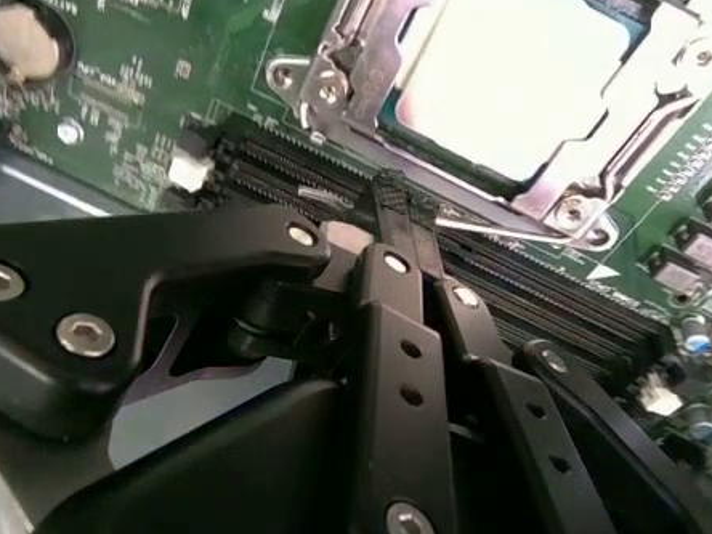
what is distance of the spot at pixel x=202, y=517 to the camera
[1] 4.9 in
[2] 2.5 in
2
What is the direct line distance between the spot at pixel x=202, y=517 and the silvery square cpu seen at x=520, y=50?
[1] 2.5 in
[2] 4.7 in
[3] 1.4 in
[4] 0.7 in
2
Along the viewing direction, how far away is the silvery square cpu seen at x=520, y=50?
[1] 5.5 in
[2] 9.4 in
1
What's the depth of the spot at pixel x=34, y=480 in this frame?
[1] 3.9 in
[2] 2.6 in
2
